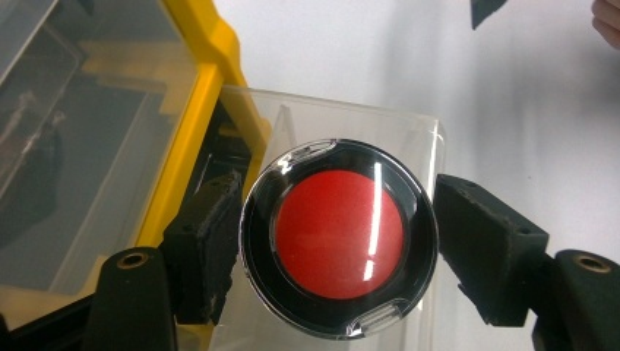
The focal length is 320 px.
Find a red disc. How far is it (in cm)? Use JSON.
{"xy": [338, 223], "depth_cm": 8.5}
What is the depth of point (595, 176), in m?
0.230
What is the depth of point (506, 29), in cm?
28.7
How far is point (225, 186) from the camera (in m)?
0.090
